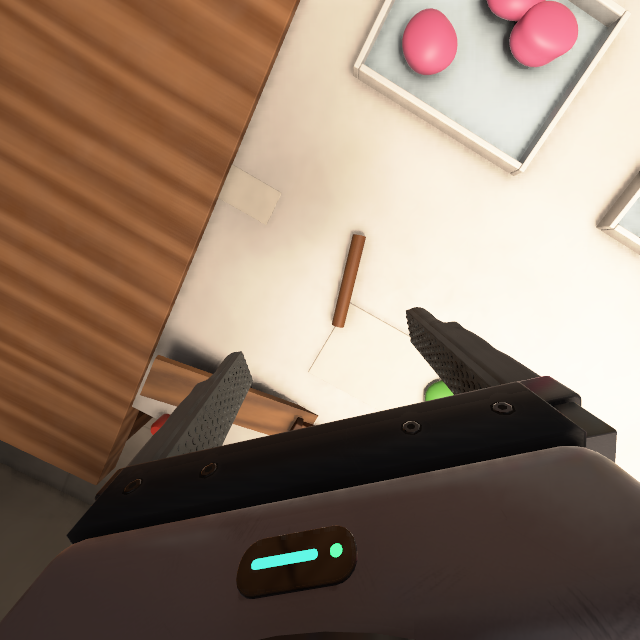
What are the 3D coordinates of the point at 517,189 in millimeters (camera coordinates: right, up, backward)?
(278, 184, -387)

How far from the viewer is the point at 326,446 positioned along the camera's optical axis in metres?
0.065

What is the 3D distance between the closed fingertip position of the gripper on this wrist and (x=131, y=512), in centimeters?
13.4

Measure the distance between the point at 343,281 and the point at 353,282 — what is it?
1.5 cm

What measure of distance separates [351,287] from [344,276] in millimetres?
20

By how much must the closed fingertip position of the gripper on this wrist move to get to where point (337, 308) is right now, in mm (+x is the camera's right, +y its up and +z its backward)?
(23, 36, -238)

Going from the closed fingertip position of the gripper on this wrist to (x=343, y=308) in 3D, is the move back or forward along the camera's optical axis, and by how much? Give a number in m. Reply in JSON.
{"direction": "forward", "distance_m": 0.235}

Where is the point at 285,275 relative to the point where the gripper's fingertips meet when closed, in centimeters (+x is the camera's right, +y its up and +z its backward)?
(-5.9, 8.9, -25.1)

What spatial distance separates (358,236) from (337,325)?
0.135 m

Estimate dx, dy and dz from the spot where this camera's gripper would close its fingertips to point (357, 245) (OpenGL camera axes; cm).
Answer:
(5.0, 12.6, -21.4)

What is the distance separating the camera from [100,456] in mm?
531

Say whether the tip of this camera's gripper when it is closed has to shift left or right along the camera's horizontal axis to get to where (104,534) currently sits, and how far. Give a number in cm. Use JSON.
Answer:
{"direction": "left", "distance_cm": 5.1}

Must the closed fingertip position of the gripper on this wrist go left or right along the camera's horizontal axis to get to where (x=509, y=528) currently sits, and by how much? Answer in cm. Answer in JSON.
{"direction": "right", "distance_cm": 2.3}

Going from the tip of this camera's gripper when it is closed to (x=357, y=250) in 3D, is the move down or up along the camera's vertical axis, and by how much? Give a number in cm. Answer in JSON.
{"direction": "up", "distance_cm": 11.9}

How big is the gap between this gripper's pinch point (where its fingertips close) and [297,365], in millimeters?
296

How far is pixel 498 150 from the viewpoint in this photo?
1.174 ft

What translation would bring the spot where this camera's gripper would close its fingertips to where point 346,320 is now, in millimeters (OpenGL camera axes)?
(39, 17, -258)

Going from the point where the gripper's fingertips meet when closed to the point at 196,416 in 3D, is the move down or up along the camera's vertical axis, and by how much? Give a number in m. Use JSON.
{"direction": "down", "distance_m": 0.024}

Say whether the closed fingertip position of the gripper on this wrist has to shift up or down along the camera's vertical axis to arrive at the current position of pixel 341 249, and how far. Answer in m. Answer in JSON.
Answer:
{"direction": "up", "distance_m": 0.126}

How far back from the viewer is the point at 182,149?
1.284 ft
